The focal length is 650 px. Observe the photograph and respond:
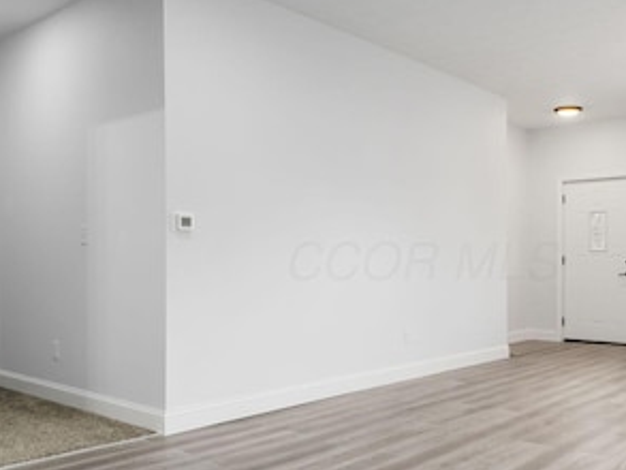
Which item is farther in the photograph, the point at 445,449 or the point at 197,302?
the point at 197,302

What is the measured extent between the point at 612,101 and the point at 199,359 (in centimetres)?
554

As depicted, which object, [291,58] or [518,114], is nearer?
[291,58]

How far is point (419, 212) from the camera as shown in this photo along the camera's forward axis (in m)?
6.10

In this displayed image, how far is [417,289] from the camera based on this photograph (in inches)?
238

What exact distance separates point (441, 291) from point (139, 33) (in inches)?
137

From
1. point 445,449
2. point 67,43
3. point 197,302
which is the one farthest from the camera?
point 67,43

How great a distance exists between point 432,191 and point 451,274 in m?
0.88

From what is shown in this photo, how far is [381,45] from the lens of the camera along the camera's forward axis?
226 inches

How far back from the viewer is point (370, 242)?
5569 millimetres

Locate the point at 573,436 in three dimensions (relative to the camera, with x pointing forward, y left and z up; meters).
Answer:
(3.63, -1.55, -1.20)

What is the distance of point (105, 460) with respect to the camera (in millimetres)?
3651

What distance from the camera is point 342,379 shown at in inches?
205

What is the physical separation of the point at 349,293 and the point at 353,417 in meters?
1.24

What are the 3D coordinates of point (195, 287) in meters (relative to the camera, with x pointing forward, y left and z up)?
(4.32, 0.71, -0.34)

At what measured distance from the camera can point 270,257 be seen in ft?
15.7

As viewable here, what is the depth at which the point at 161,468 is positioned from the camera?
11.3 ft

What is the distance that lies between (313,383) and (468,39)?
122 inches

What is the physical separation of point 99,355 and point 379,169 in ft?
8.63

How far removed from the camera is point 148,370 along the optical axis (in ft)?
14.1

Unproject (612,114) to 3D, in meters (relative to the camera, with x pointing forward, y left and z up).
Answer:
(7.77, -3.77, 1.52)

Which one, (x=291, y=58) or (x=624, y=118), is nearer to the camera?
(x=291, y=58)

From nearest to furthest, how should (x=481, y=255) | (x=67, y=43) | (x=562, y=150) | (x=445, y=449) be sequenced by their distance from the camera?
(x=445, y=449), (x=67, y=43), (x=481, y=255), (x=562, y=150)
